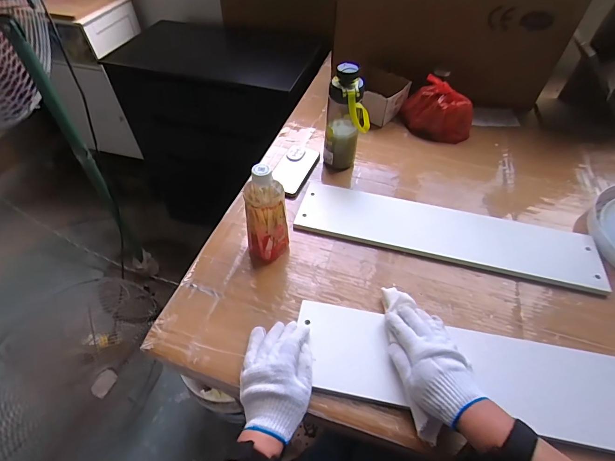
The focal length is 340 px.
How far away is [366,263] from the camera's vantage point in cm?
64.6

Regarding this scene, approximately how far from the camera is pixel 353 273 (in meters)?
0.637

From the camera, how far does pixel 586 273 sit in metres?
0.635

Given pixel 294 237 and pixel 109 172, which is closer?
pixel 294 237

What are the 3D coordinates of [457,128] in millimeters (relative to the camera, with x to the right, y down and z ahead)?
(403, -275, 919)

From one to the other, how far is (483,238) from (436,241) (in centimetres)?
9.6

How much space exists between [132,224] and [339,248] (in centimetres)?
167.9

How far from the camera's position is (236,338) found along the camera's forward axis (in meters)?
0.523

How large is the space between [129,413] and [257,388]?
973 mm

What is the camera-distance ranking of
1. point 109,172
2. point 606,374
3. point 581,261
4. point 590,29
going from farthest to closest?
point 109,172, point 590,29, point 581,261, point 606,374

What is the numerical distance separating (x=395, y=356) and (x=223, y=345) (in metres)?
0.254

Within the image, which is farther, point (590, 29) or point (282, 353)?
point (590, 29)

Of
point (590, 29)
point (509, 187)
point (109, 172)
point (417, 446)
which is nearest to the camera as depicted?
point (417, 446)

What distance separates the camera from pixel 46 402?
1.069m

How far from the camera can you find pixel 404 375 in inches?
17.92

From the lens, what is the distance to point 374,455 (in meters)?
0.508

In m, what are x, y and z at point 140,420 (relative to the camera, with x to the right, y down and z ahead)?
(-0.567, 0.646, 1.158)

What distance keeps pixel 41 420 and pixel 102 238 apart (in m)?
0.944

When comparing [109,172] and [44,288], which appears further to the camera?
[109,172]

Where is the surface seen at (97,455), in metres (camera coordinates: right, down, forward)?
(-0.678, 0.727, 1.103)

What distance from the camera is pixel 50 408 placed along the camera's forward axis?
3.515 feet

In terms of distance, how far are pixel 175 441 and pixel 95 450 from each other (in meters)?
0.243

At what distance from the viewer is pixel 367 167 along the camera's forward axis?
31.97 inches
